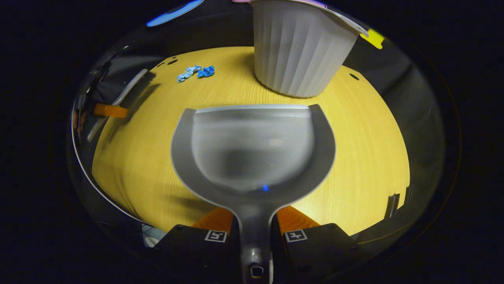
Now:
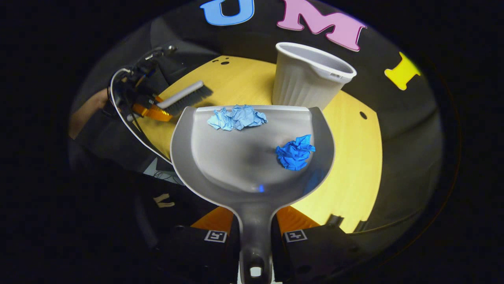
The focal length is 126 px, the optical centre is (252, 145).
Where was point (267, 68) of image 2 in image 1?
[227, 50]
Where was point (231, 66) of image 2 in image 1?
[181, 61]
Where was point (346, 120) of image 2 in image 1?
[344, 82]
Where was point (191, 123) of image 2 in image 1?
moved
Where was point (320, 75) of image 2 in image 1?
moved
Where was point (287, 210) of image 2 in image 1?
on the gripper
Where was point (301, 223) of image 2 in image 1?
on the gripper
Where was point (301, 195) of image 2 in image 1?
on the gripper
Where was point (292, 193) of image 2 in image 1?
on the gripper
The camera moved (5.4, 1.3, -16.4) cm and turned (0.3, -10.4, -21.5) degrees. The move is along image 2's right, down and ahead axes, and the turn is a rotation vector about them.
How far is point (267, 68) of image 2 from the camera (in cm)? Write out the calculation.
In image 1: (227, 50)
Lens distortion: too large to triangulate
Depth: about 57.4 cm
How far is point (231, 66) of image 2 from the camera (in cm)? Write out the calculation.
In image 1: (181, 61)
Lens distortion: too large to triangulate
Depth: about 59.2 cm
